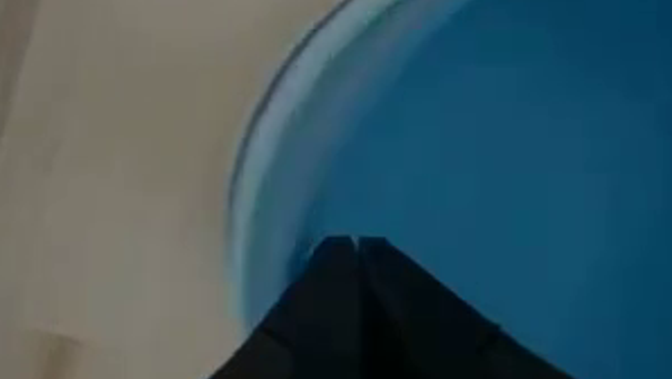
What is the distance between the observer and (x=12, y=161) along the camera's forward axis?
24.7 centimetres

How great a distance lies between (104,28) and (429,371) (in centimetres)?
21.3

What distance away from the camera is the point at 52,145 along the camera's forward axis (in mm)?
249

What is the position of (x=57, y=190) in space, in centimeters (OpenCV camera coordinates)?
(-9.8, 0.0, 25.3)

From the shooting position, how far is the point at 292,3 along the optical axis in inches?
10.36

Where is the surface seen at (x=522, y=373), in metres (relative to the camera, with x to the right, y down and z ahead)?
(0.017, 0.017, 0.068)

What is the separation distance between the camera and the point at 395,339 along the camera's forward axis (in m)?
0.077

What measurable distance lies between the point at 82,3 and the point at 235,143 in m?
0.072

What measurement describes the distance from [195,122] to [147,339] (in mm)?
82

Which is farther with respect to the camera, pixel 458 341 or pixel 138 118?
pixel 138 118

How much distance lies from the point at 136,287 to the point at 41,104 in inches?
2.90

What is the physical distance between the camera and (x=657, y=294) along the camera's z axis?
195 millimetres

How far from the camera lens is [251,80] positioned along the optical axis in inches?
10.40

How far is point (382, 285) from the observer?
0.088 m

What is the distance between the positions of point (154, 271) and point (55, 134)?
0.061 m

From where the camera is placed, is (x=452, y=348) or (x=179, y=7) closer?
(x=452, y=348)

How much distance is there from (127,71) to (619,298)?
0.172 metres

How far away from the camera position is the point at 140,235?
26.3 cm

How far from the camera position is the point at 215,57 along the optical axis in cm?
25.9

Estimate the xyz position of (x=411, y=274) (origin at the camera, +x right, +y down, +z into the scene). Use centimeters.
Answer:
(0.9, 1.0, 9.3)
